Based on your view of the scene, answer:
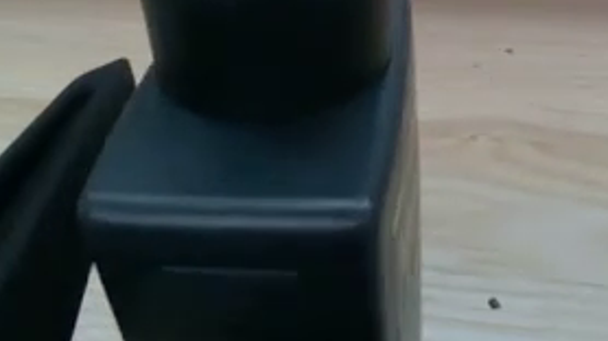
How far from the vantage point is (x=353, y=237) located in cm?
7.1

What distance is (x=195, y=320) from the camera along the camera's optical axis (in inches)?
3.26

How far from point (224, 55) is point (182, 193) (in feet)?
0.05

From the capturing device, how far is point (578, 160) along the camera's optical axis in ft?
0.72

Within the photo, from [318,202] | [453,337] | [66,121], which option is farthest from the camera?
[453,337]

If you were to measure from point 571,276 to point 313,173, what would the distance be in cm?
13.5

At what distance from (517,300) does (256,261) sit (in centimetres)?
12.7

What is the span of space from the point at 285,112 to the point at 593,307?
130mm

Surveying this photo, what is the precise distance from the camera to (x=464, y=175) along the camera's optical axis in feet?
0.73

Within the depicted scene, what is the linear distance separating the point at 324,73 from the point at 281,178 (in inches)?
0.54

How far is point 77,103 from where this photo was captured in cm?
10.8

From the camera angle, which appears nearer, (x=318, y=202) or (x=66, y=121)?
(x=318, y=202)

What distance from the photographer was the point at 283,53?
0.256 feet

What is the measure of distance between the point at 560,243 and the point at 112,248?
0.15m

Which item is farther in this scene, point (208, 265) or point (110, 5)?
point (110, 5)

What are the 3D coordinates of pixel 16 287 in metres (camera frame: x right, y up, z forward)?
(-0.031, -0.013, 0.083)

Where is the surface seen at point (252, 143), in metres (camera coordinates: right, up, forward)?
(-0.006, 0.003, 0.081)

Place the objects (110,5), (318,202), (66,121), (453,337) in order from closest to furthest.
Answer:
(318,202), (66,121), (453,337), (110,5)

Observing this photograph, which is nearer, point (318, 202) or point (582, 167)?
point (318, 202)

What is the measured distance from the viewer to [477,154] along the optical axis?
228 mm

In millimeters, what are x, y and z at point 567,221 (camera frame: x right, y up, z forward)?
(76, -15, 202)

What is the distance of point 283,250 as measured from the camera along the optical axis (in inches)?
2.89

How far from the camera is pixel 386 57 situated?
87 mm
